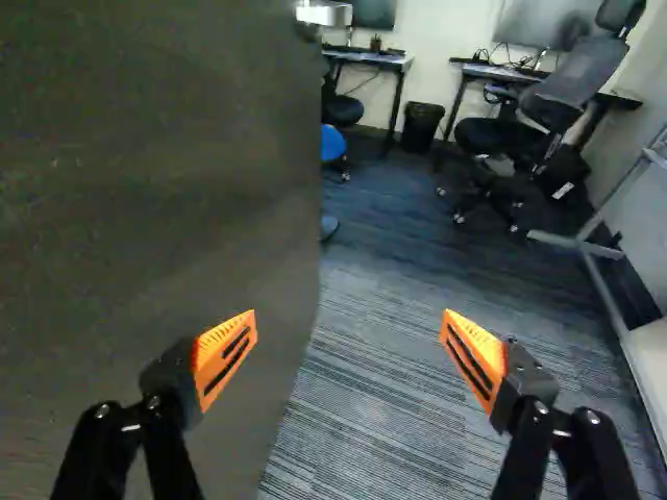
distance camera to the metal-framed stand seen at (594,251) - 146.6 centimeters
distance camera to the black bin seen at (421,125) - 238.7 centimeters
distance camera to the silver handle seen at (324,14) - 34.8 centimeters
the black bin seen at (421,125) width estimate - 32.6 centimeters
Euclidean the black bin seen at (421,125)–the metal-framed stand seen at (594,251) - 172.9 centimeters
